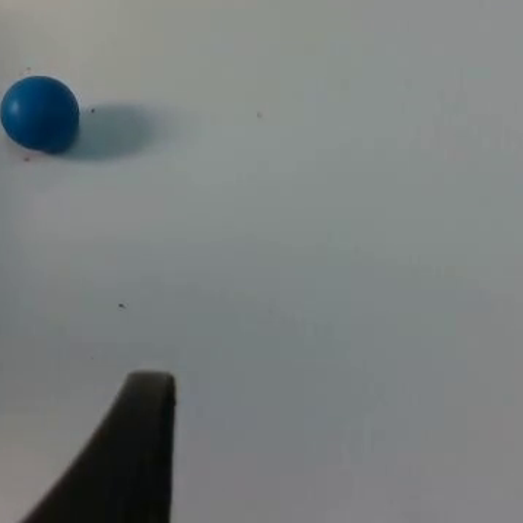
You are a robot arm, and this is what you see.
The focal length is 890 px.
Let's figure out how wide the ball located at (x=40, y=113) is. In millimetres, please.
I'd estimate 43 millimetres.

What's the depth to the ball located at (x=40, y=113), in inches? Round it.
I'd estimate 19 inches.

